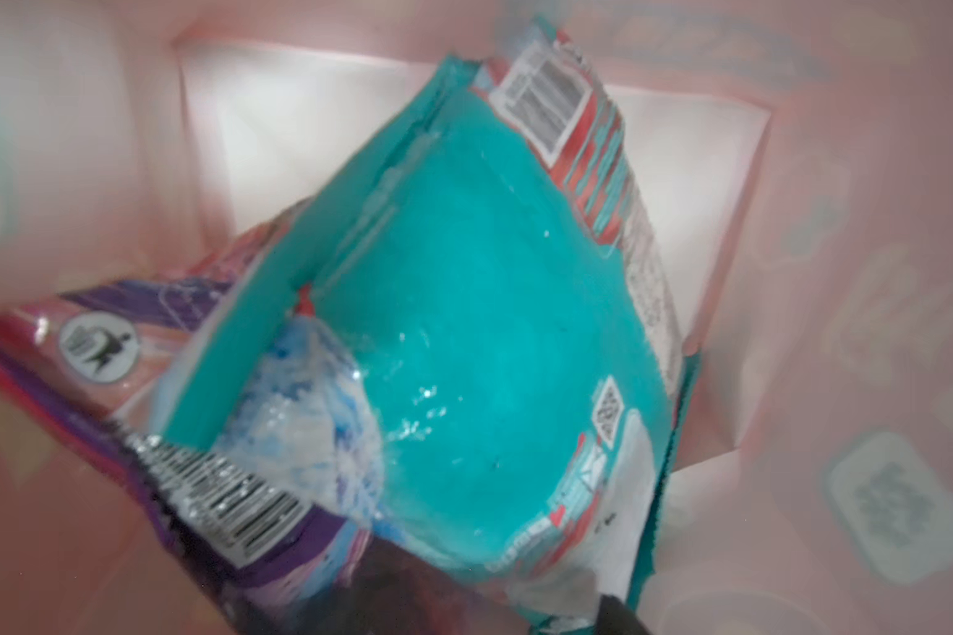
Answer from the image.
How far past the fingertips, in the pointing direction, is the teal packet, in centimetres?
~0.8 cm

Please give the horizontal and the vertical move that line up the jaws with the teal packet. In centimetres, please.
0.7 cm left; 6.8 cm up

